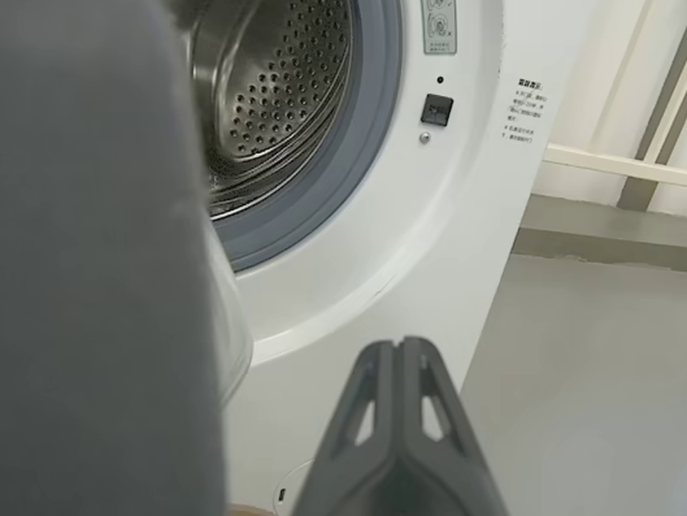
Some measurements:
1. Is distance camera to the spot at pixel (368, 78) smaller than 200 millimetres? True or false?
false
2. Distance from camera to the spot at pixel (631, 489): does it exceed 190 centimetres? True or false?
false
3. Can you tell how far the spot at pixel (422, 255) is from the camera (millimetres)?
around 499 millimetres
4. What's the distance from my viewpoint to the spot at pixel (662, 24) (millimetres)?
around 1204 millimetres
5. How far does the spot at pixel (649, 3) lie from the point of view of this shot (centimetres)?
around 115.2 centimetres
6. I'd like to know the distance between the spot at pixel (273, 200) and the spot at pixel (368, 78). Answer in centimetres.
around 11.3 centimetres
